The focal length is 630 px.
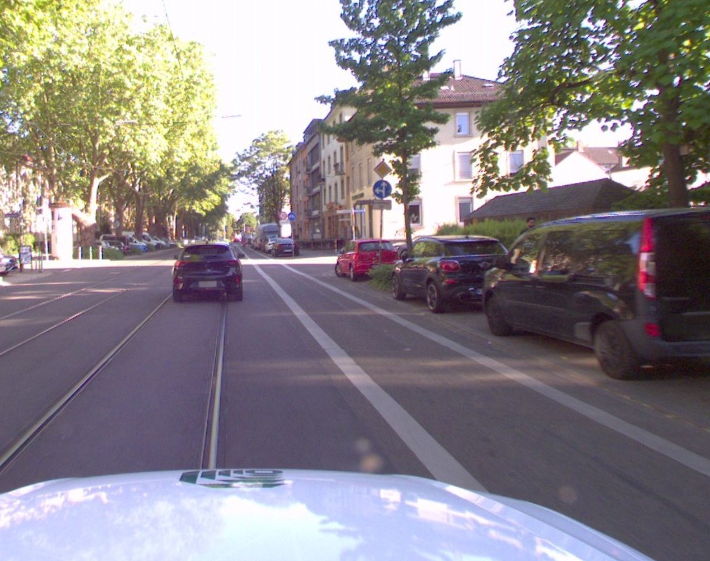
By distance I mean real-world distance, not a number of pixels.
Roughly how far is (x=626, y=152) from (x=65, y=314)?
642 inches

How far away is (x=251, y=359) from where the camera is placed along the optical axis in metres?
7.93

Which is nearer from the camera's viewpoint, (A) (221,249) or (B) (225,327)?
(B) (225,327)

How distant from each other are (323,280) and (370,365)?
50.8ft

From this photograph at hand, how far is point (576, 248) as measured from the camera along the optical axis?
8.25 metres

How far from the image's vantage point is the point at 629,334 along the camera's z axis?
733cm

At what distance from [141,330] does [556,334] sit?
6.28 metres

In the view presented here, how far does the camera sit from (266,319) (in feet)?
38.6

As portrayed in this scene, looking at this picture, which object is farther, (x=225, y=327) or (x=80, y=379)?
(x=225, y=327)

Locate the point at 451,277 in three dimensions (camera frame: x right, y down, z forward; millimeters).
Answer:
(1746, -86, 13145)

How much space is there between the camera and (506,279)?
33.0ft

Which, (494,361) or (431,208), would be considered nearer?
(494,361)

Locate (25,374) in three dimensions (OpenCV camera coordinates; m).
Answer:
(-3.81, 1.10, 6.75)

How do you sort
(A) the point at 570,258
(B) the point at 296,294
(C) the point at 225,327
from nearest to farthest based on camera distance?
(A) the point at 570,258 → (C) the point at 225,327 → (B) the point at 296,294

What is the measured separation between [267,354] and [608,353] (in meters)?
3.86

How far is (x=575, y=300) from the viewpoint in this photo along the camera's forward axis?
8.02 meters

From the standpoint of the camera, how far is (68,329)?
10.3 metres

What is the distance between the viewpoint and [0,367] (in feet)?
23.6

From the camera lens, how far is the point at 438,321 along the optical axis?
12625 mm

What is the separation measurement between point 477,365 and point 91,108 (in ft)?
132

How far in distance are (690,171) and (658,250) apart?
14.5m

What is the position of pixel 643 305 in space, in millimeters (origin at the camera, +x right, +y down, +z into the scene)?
(2778, 215, 7151)

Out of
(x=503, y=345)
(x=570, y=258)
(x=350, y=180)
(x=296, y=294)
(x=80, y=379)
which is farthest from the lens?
(x=350, y=180)
